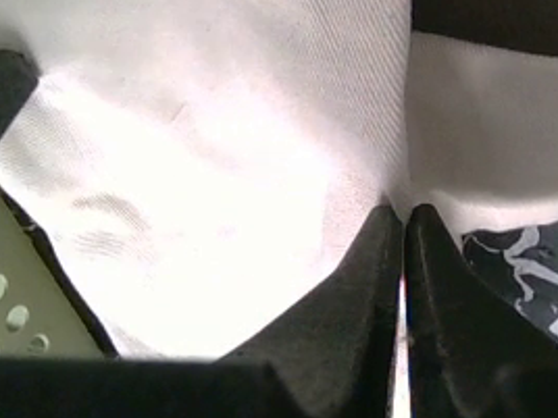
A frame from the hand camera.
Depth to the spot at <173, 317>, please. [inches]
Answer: About 9.5 inches.
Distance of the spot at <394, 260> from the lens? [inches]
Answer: About 4.5 inches.
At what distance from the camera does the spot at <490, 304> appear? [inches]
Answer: About 3.7 inches.
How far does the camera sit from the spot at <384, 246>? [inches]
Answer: About 4.7 inches.
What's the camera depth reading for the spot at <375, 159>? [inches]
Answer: About 5.7 inches.
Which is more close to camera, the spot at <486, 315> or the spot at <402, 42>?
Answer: The spot at <486, 315>.
